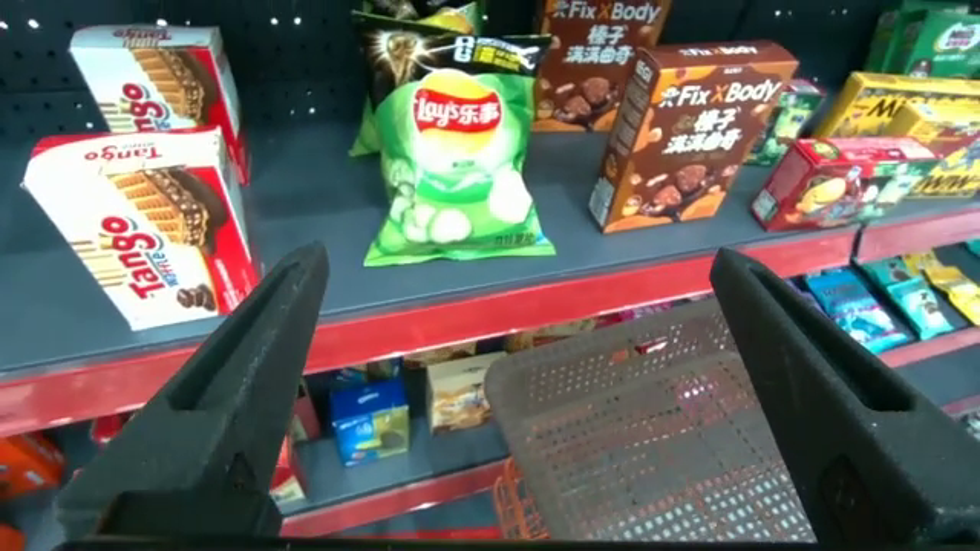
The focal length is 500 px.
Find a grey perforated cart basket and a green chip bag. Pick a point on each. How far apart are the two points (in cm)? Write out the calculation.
Grey perforated cart basket: at (637, 435), depth ≈ 53.0 cm
Green chip bag: at (450, 78), depth ≈ 43.1 cm
Gap across the image ≈ 38.9 cm
Depth gap = 53.0 - 43.1 = 9.9 cm
Distance = sqrt(gap across the image^2 + depth gap^2) = sqrt(38.9^2 + 9.9^2) = 40.1 cm
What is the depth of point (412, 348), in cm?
44.2
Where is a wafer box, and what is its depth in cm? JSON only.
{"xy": [138, 193], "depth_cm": 29.5}
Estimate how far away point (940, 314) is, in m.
1.067
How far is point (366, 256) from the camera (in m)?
0.448
